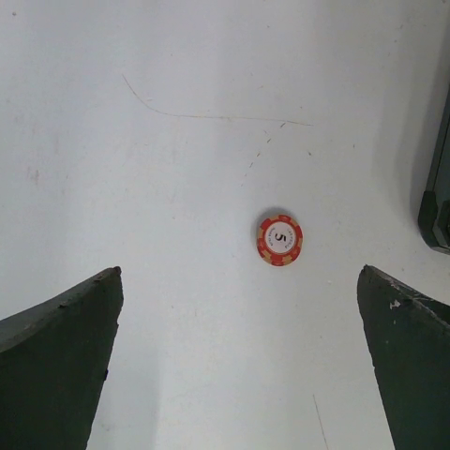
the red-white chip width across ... 39 mm
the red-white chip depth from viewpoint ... 344 mm
